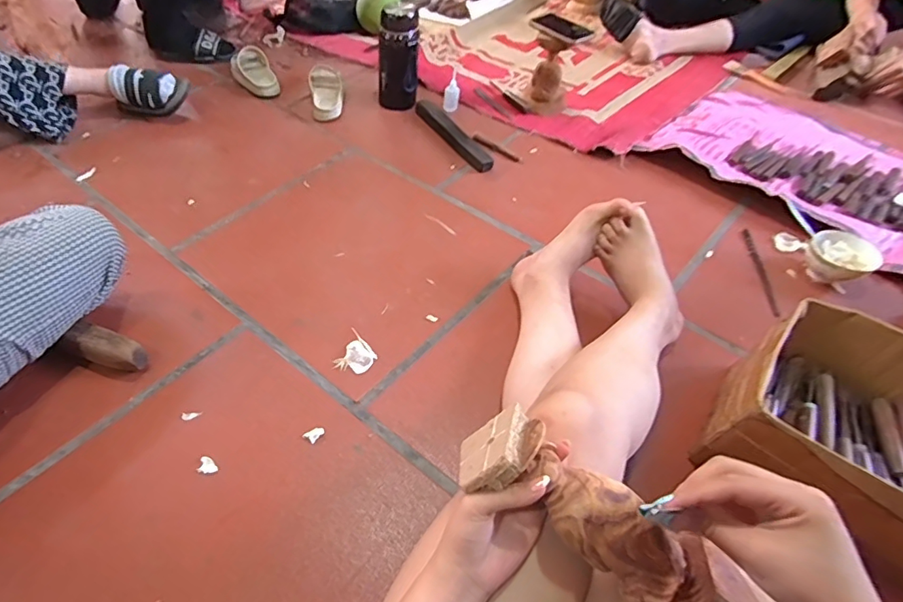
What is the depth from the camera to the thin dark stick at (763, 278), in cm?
91.5
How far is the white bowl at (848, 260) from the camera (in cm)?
87.5
